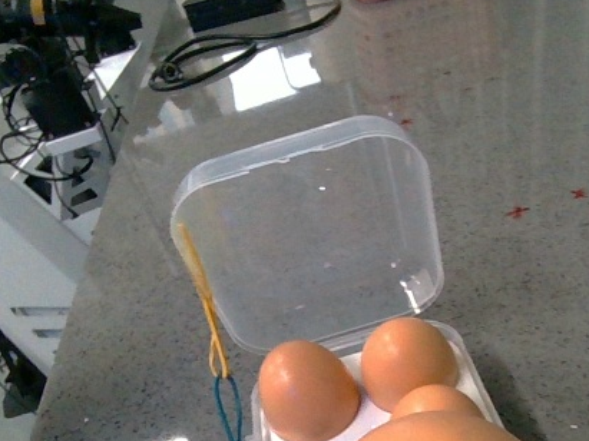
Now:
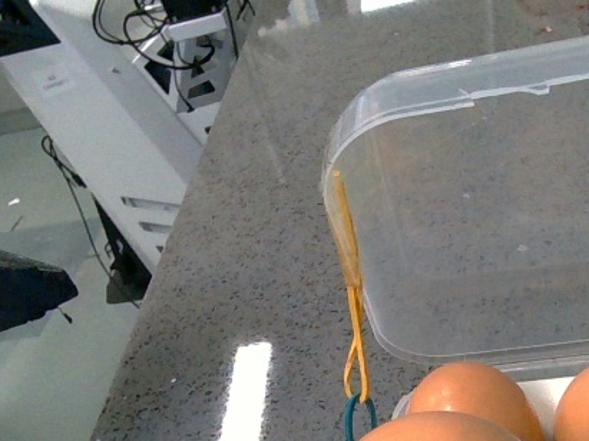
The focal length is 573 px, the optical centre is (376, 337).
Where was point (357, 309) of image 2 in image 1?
[211, 315]
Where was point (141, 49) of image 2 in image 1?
[19, 166]
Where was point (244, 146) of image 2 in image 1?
[128, 234]
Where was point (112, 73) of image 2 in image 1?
out of view
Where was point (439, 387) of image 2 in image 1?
[274, 358]
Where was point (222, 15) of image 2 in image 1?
[97, 128]
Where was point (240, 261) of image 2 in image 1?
[133, 323]
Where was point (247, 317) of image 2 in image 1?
[143, 362]
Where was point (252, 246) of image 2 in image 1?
[143, 310]
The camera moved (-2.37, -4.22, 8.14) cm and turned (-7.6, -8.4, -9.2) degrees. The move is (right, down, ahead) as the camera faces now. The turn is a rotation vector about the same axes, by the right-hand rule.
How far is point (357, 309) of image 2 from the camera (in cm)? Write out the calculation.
Match in image 1: (211, 315)
Lens distortion: small
With the camera's turn undone = (211, 315) rotated by (7.6, 8.4, 9.2) degrees = (308, 221)
Parallax in y = 221 - 309 = -88 px
Pixels from centre = 221 - 337 = -116 px
Depth = (focal length * move down - pixels from centre * move ahead) / parallax = (573 * (-4.22) - (-116) * 8.14) / (-88) = (-2418.06 - (-944.24)) / (-88) = -1473.82 / (-88) = 16.7 cm
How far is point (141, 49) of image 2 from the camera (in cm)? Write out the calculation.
Match in image 1: (19, 166)
Lens distortion: small
With the camera's turn undone = (19, 166) rotated by (7.6, 8.4, 9.2) degrees = (147, 47)
Parallax in x = 147 - 141 = 6 px, too small to triangulate
Estimated depth: about 115.2 cm
